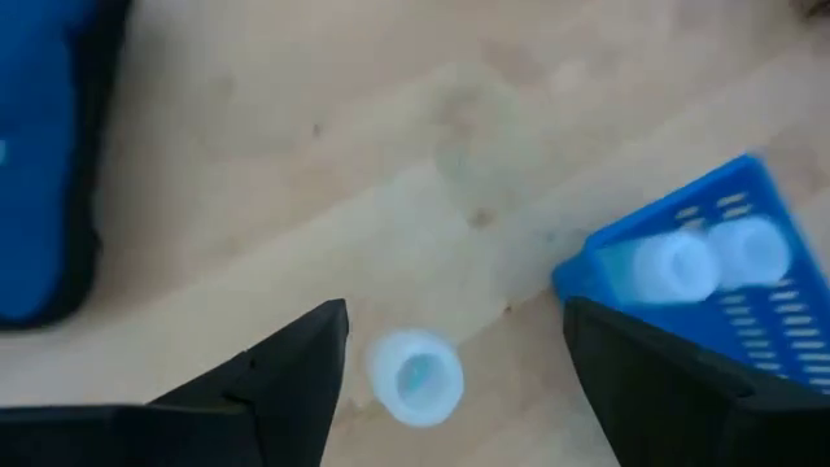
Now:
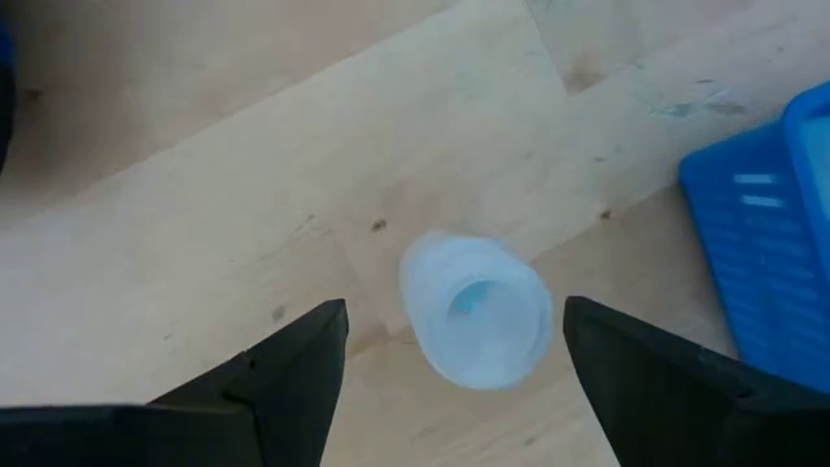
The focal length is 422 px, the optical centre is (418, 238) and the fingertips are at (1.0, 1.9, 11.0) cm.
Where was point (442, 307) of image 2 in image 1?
[396, 371]
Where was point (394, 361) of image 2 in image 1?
[363, 431]
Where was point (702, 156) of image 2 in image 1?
[563, 267]
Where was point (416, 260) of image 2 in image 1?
[376, 350]
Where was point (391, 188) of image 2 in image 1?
[356, 301]
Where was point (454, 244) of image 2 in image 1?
[402, 337]
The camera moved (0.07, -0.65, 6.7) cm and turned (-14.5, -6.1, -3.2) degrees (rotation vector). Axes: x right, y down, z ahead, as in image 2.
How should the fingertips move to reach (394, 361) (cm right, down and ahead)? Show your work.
Match in image 1: (363, 431)
Lens distortion: small
With the camera's turn undone = (363, 431) rotated by (14.5, 6.1, 3.2) degrees = (404, 310)
Shift in y = 310 - 361 = -51 px
Pixels from centre = 310 - 238 = 72 px
Depth = (focal length * move down - pixels from centre * move ahead) / shift = (422 * (-0.65) - 72 * 6.7) / (-51) = (-274.3 - 482.4) / (-51) = -756.7 / (-51) = 14.8 cm
Right of the camera = (x - centre x) * depth / focal length = (394 - 418) * 14.8 / 422 = -0.8 cm
Down from the camera = (y - centre y) * depth / focal length = (361 - 238) * 14.8 / 422 = 4.3 cm
From the fingertips = (right, down, depth) - fingertips = (-0.8, 4.3, 14.8) - (1.0, 1.9, 11.0) = (-1.8, 2.4, 3.8) cm
Is that point where the fingertips would close? no
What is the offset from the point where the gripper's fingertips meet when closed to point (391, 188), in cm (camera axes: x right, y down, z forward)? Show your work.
Match in image 1: (356, 301)
Lens distortion: small
With the camera's turn undone = (356, 301) rotated by (14.5, 6.1, 3.2) degrees = (401, 191)
Shift in x = 401 - 391 = 10 px
Pixels from centre = 401 - 418 = -17 px
Depth = (focal length * move right - pixels from centre * move ahead) / shift = (422 * 0.07 - (-17) * 6.7) / 10 = (29.54 - (-113.9)) / 10 = 143.44 / 10 = 14.3 cm
Right of the camera = (x - centre x) * depth / focal length = (391 - 418) * 14.3 / 422 = -0.9 cm
Down from the camera = (y - centre y) * depth / focal length = (188 - 238) * 14.3 / 422 = -1.7 cm
From the fingertips = (right, down, depth) - fingertips = (-0.9, -1.7, 14.3) - (1.0, 1.9, 11.0) = (-1.9, -3.6, 3.3) cm
Is that point where the fingertips would close? no
